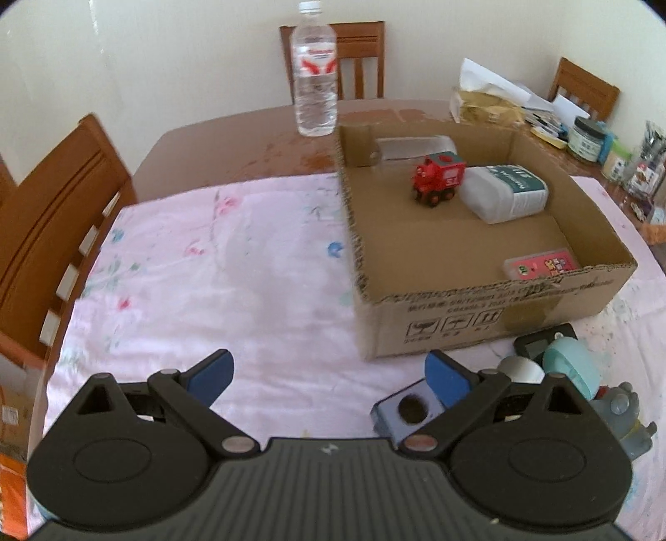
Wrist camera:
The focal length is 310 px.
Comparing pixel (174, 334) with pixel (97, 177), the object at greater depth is pixel (97, 177).
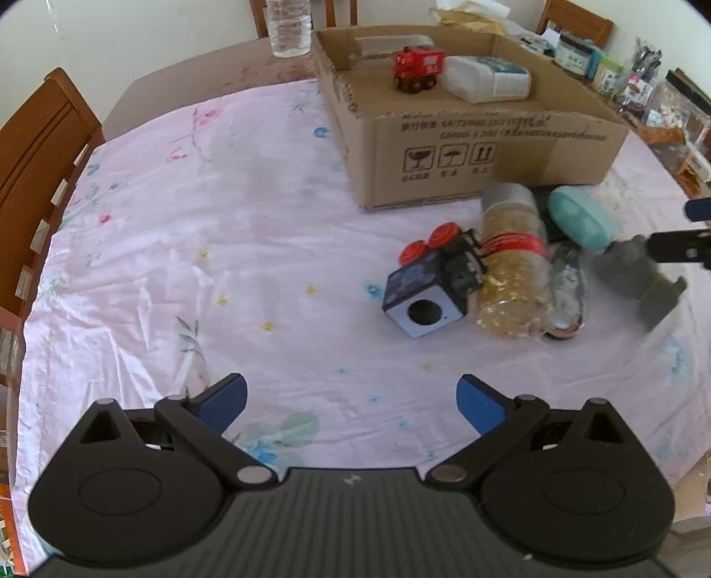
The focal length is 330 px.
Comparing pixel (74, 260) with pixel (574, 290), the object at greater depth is pixel (74, 260).
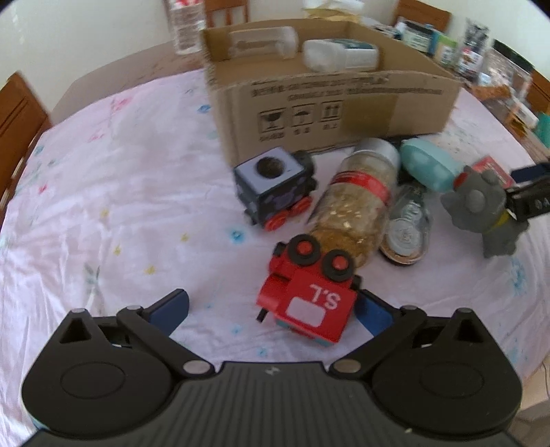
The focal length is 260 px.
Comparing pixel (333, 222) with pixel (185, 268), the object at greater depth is pixel (185, 268).
